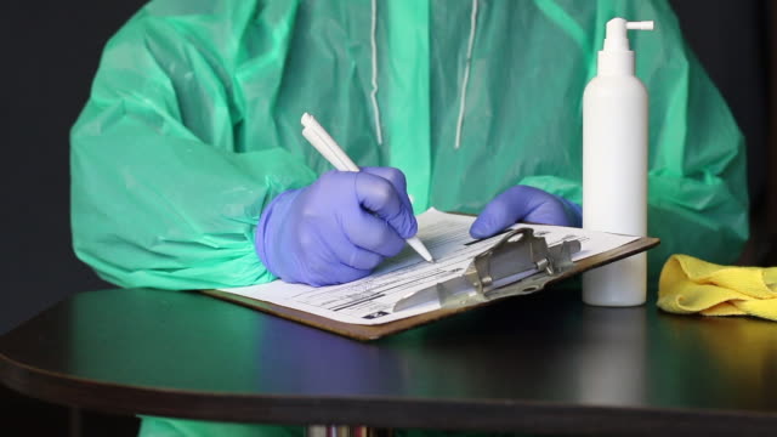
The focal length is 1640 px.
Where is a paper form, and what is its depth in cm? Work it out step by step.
Position in the image: (412, 271)
Opposite edges: (222, 289), (634, 238)
Size in the image = √((634 − 222)² + (289 − 238)²) = 415 px
Actual size ≈ 28.4 cm
Depth = focal length × actual size ÷ size in the image = 1640 × 28.4 ÷ 415 = 112.2 cm
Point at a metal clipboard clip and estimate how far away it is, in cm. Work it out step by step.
Position in the image: (500, 273)
Opposite edges: (393, 310), (578, 244)
Size in the image = √((578 − 393)² + (310 − 244)²) = 196 px
Actual size ≈ 12.6 cm
Depth = focal length × actual size ÷ size in the image = 1640 × 12.6 ÷ 196 = 105.4 cm
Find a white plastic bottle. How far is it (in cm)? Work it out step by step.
Position in the image: (614, 166)
Opposite edges: (614, 305), (617, 18)
Size in the image = √((617 − 614)² + (305 − 18)²) = 287 px
Actual size ≈ 19.0 cm
Depth = focal length × actual size ÷ size in the image = 1640 × 19.0 ÷ 287 = 108.6 cm
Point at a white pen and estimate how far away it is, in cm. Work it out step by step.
Position in the image: (345, 164)
Opposite edges: (302, 114), (432, 261)
Size in the image = √((432 − 302)² + (261 − 114)²) = 196 px
Actual size ≈ 14.1 cm
Depth = focal length × actual size ÷ size in the image = 1640 × 14.1 ÷ 196 = 118.0 cm
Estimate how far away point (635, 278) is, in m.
1.100
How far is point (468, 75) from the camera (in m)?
1.513
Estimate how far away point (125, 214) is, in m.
1.287
